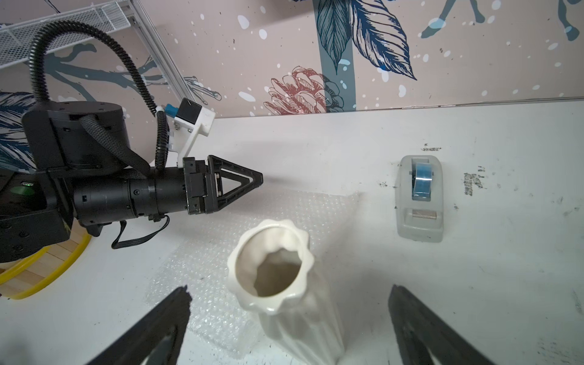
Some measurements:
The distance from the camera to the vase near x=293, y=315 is 115 mm.
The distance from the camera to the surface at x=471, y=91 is 457 mm.
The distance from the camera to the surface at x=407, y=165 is 309 mm.
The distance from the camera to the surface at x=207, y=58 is 670 mm.
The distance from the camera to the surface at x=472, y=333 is 205 mm.
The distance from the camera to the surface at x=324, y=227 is 332 mm.
